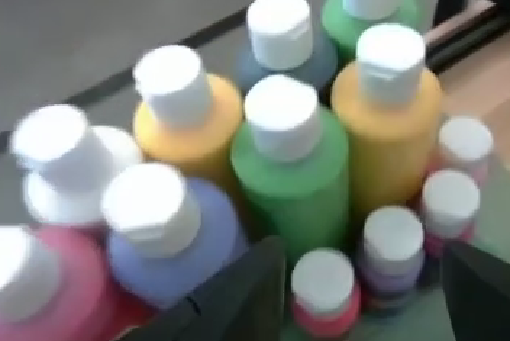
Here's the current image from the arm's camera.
Suppose wrapping paper unrolled sideways across the frame reached the yellow paint bottle at (386, 99) first and the cap at (0, 267) second. Which edge, left or right, did it start at?
(A) left
(B) right
Answer:
B
To get the yellow paint bottle at (386, 99) out of the picture by the longest sideways route, do I slide it left or right?
(A) left
(B) right
Answer:
A
